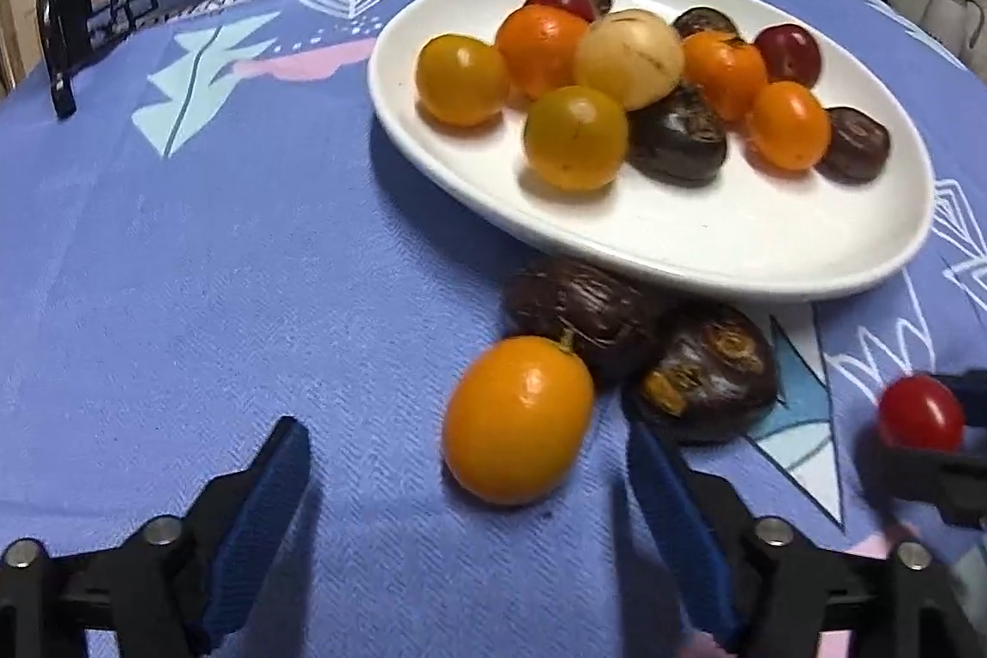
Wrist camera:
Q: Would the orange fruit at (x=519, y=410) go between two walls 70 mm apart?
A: Yes.
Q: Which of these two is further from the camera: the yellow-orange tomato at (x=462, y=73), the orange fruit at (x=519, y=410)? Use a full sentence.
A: Between the yellow-orange tomato at (x=462, y=73) and the orange fruit at (x=519, y=410), the one lying at greater depth is the yellow-orange tomato.
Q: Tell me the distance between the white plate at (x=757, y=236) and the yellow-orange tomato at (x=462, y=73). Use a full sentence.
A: The yellow-orange tomato at (x=462, y=73) lies at a distance from the white plate at (x=757, y=236) of about 124 mm.
